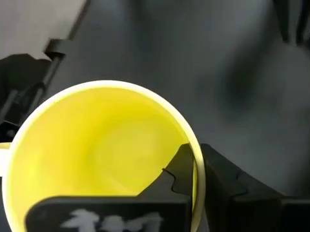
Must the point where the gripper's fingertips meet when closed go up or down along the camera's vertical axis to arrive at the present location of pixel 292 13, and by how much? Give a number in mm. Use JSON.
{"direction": "up", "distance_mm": 93}

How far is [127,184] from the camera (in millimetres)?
146

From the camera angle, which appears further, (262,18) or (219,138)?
(262,18)

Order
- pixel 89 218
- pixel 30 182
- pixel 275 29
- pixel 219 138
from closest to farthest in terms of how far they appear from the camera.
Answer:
1. pixel 89 218
2. pixel 30 182
3. pixel 219 138
4. pixel 275 29

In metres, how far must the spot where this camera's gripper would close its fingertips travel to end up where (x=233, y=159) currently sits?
0.162

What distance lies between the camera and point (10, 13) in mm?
1356

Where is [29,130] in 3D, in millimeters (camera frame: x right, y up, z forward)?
(-56, -7, 100)

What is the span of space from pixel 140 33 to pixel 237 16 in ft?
0.508

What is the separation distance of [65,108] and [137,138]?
0.167 ft

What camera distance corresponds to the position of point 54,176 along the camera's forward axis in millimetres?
118

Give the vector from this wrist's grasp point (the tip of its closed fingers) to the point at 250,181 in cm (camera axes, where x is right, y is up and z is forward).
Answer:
(1.0, -0.2, -4.4)

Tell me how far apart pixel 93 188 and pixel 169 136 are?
6.0 centimetres

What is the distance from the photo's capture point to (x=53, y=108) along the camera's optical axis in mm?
100

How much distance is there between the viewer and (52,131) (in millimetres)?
110

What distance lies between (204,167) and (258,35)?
293mm

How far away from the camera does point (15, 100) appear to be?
28.6 centimetres

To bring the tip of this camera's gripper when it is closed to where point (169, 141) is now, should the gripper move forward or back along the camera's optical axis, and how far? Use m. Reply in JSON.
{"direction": "forward", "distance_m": 0.027}

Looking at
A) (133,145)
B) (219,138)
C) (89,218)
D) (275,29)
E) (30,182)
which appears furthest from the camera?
(275,29)

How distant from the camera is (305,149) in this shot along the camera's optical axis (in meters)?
0.237

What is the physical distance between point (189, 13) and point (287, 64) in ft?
0.556

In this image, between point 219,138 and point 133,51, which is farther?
point 133,51

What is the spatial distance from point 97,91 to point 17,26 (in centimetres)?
153.5

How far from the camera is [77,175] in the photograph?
133 mm

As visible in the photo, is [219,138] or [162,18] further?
[162,18]

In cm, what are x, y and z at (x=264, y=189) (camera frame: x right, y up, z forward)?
(3.2, -2.2, 5.8)

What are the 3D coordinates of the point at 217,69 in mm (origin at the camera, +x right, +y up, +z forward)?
(89, 67, 291)

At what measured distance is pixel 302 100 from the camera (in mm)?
258
